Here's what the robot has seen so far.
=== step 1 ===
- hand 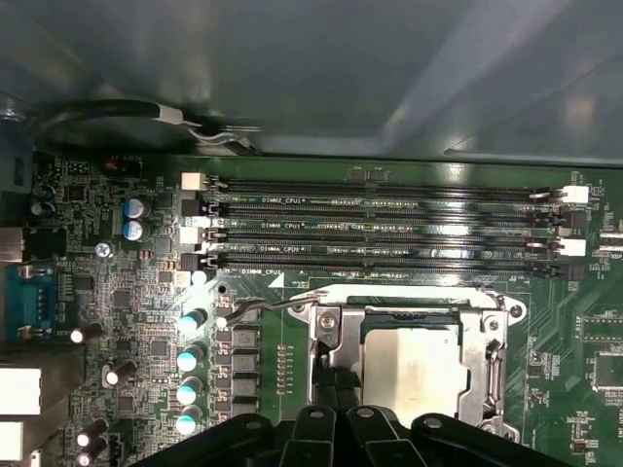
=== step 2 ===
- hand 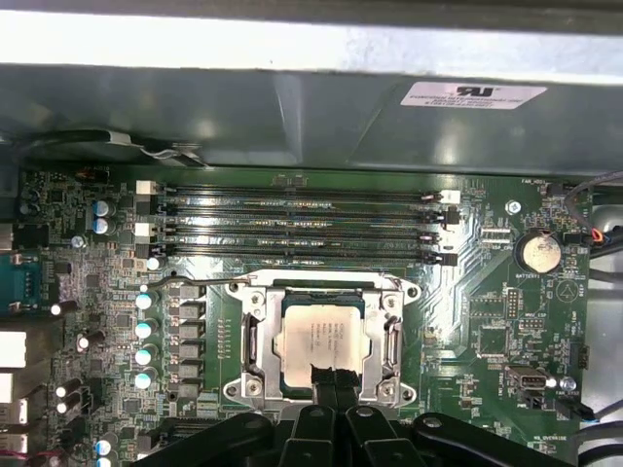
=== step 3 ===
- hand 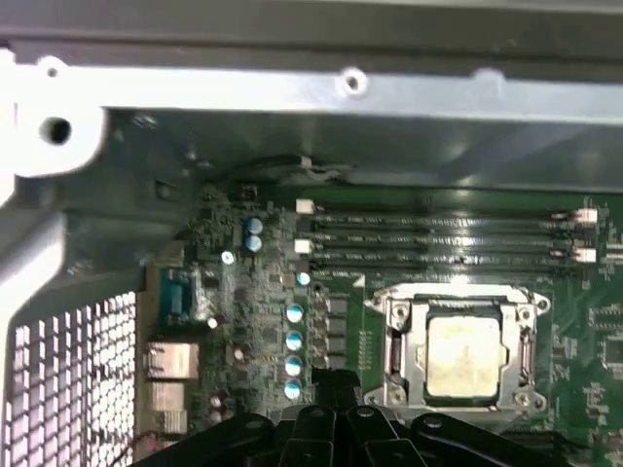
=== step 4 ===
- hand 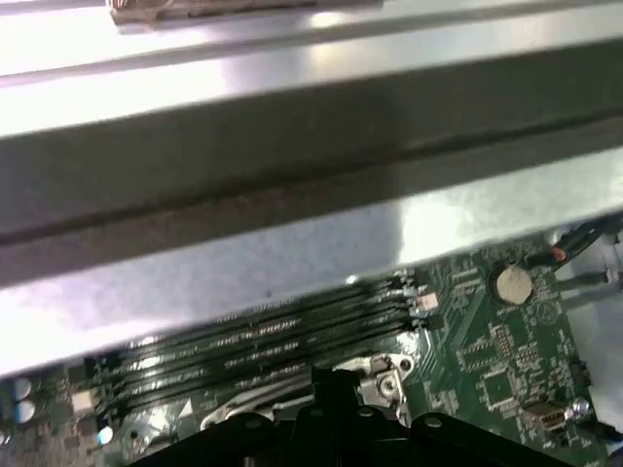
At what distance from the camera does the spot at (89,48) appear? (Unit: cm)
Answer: 20.4
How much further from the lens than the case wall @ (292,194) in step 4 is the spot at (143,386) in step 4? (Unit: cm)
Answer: 13.3
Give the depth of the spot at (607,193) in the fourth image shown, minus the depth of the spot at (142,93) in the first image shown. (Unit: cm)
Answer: -6.4
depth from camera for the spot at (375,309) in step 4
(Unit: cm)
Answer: 18.8
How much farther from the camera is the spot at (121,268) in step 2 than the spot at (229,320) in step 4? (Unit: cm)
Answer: 2.7
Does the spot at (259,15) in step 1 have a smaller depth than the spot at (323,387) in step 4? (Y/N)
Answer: Y
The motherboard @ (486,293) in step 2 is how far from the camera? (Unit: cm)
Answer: 20.9
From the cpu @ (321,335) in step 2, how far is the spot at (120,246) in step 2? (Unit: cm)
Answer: 11.7
